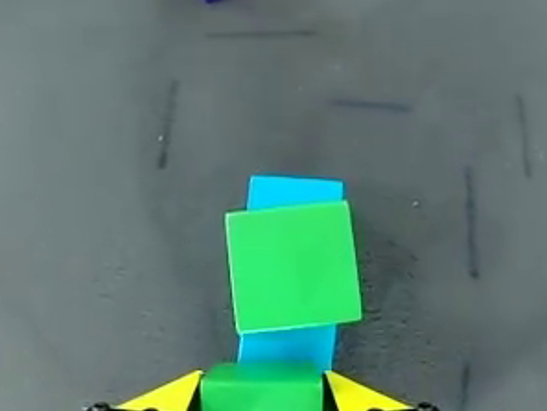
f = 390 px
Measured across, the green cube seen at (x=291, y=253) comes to 3 cm.
